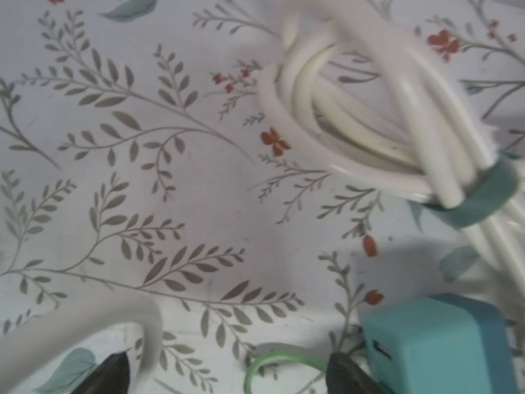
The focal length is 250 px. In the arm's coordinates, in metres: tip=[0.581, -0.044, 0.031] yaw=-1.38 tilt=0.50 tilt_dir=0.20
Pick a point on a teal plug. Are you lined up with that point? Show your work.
Teal plug: at (438, 349)
Going straight down, the gripper lands at: (234, 343)
Offset right in the image ≈ 0.076 m
Offset up in the image ≈ 0.006 m (measured parallel to the ground, though from here the point appears below the landing spot)
Image right, in the arm's axes = (cos(yaw), sin(yaw)) = (cos(-1.38), sin(-1.38)) = (0.190, -0.982)
Image up, in the arm's axes = (-sin(yaw), cos(yaw)) = (0.982, 0.190)
Move = offset right * image right + offset up * image up = 0.076 * (0.190, -0.982) + 0.006 * (0.982, 0.190) = (0.020, -0.073) m
Goal = tip + move = (0.581, -0.044) + (0.020, -0.073) = (0.601, -0.117) m
Distance to move = sqrt(0.020^2 + (-0.073)^2) = 0.076 m
Lined up (within 0.02 m)? 0.076 >= 0.02, so no
